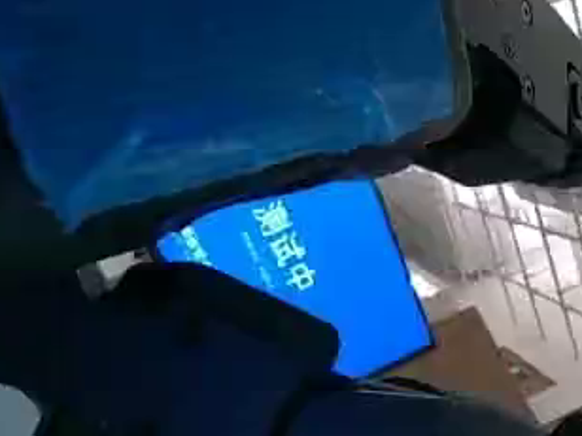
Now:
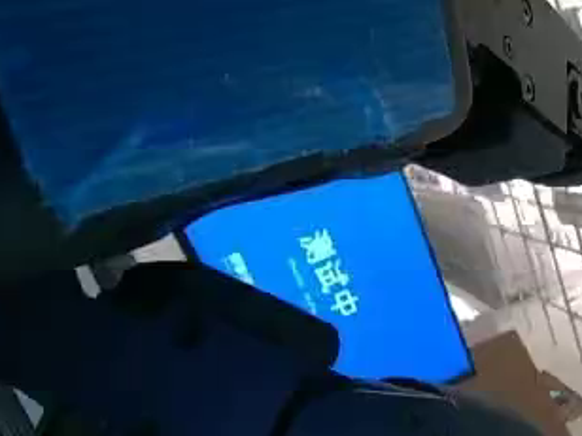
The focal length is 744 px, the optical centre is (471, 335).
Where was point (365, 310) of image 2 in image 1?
[324, 285]
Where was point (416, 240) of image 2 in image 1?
[375, 212]
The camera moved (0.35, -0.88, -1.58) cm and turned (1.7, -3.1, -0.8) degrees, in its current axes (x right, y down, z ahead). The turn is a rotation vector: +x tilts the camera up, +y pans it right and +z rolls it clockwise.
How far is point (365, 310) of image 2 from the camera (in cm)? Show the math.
Match in image 1: (324, 285)
Lens distortion: small
Without the rotation = (324, 285) rotated by (-1.7, 3.1, 0.8) degrees = (366, 306)
Shift in y = 306 − 310 = -4 px, too small to triangulate
Depth by eye ≈ 129.0 cm
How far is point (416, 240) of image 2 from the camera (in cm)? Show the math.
Match in image 1: (375, 212)
Lens distortion: small
Without the rotation = (375, 212) rotated by (-1.7, 3.1, 0.8) degrees = (418, 234)
Shift in y = 234 − 240 = -6 px, too small to triangulate
Depth by eye ≈ 130.3 cm
